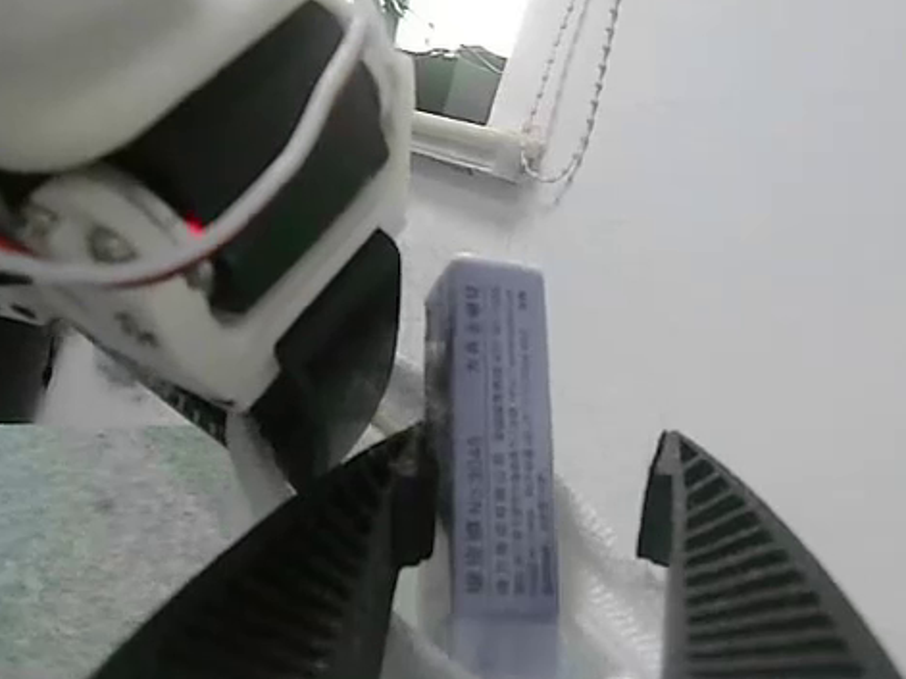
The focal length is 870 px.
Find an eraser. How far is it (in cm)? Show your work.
Position in the image: (491, 451)
Edge pixels: (444, 473), (553, 468)
Span in the image = √((553 - 444)² + (473 - 468)²) = 109 px
Physical span ≈ 1.6 cm
Distance = focal length × physical span / span in the image = 870 × 1.6 / 109 = 12.8 cm
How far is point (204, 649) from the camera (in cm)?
8.3
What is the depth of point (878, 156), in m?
0.45
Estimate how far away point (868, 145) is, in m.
0.46
